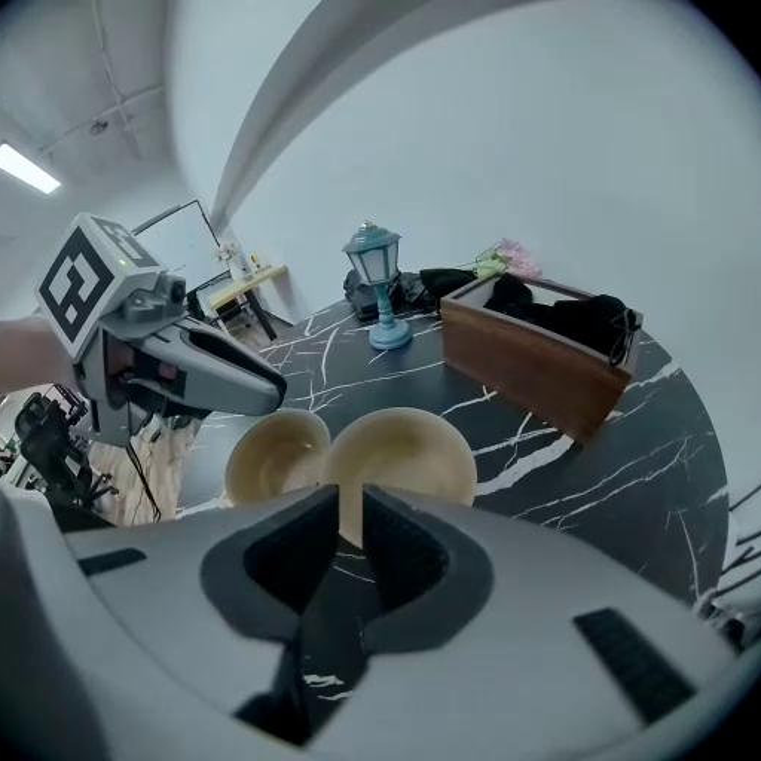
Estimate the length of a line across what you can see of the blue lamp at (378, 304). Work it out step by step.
Actual size ≈ 19.4 cm
Edge pixels: (369, 221), (383, 350)
Apparent size = √((383 − 369)² + (350 − 221)²) = 130 px
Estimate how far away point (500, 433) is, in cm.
20.3
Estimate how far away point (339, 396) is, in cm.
31.6
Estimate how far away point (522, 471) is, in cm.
16.8
